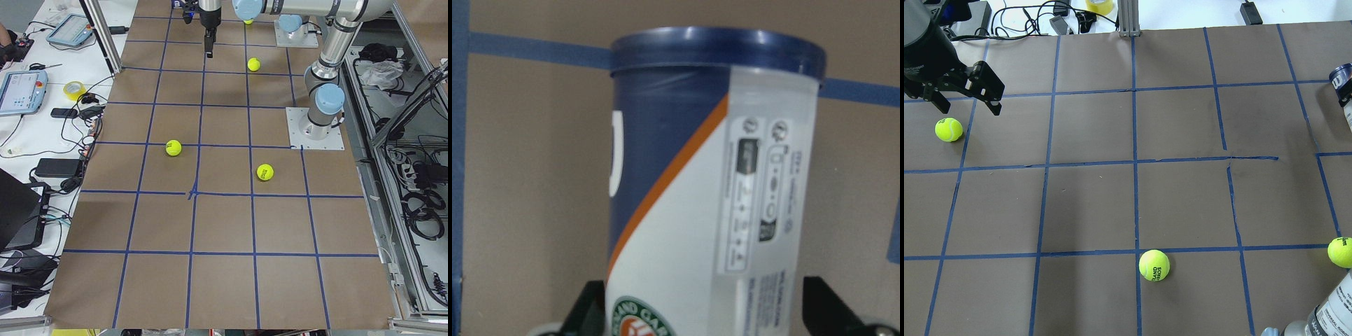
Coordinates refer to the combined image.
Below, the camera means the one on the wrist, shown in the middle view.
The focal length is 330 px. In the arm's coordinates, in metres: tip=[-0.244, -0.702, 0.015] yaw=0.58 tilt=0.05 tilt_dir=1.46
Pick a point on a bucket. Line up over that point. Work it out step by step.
Bucket: pixel (718, 154)
Spot straight below the gripper: (698, 275)
Gap right in the picture ≈ 0.000 m
Gap up in the picture ≈ 0.066 m
Picture right, in the arm's axes = (cos(yaw), sin(yaw)) = (cos(0.58), sin(0.58)) = (0.836, 0.548)
Picture up, in the arm's axes = (-sin(yaw), cos(yaw)) = (-0.548, 0.836)
Move = gap right × picture right + gap up × picture up = 0.000 × (0.836, 0.548) + 0.066 × (-0.548, 0.836) = (-0.036, 0.055) m
Target = tip + move = (-0.244, -0.702) + (-0.036, 0.055) = (-0.280, -0.647) m
Length of the move = √((-0.036)² + 0.055²) = 0.066 m
Lined up before moving (within 0.02 m)? 0.066 ≥ 0.02, so no
